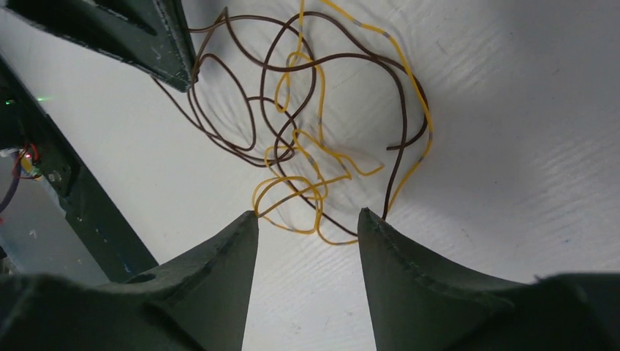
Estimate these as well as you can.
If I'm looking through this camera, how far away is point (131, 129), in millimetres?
262 millimetres.
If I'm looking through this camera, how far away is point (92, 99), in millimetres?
277 millimetres.
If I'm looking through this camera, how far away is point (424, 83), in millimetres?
139 millimetres.
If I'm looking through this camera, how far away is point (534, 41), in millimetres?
116 millimetres.
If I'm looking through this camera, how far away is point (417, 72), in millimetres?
139 millimetres.
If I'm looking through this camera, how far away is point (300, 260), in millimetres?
215 millimetres.
